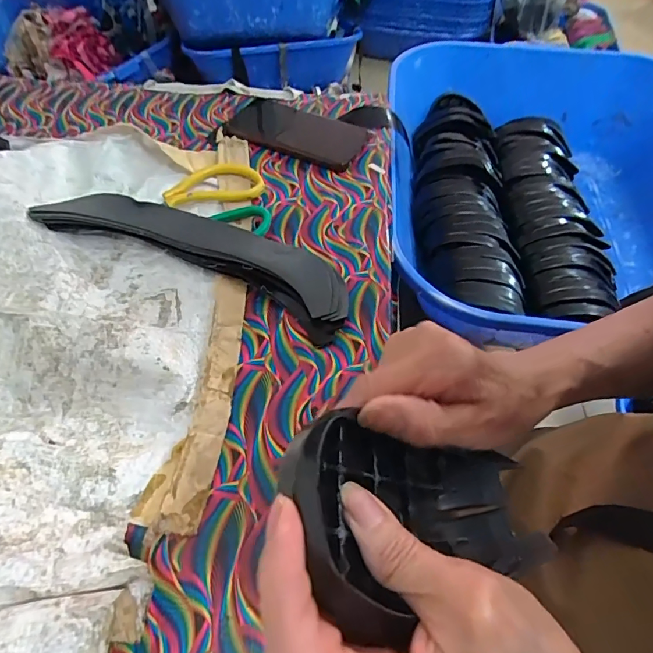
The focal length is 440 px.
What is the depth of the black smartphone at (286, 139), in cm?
53.4
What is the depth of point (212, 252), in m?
0.40
